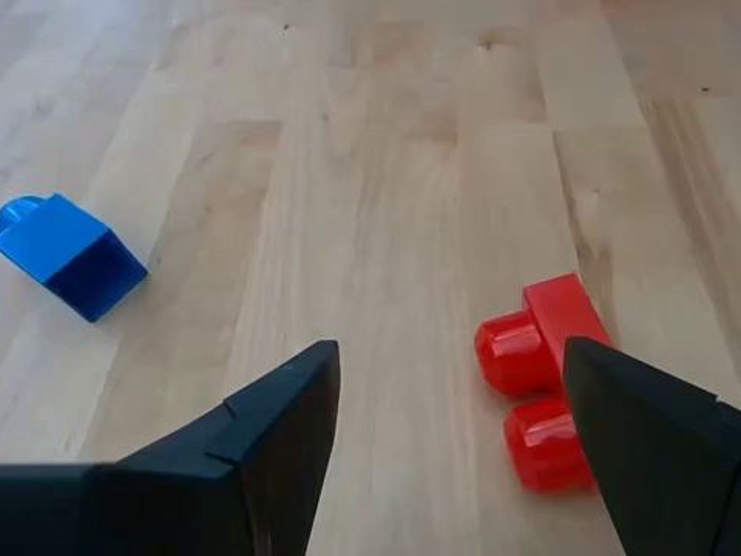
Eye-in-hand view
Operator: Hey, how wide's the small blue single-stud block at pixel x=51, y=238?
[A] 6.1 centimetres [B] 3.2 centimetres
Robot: [B] 3.2 centimetres
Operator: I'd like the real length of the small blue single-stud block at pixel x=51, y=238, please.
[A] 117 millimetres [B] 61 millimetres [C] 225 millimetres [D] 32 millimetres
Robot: [B] 61 millimetres
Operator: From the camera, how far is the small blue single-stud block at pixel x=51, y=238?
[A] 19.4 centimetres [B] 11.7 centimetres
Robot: [A] 19.4 centimetres
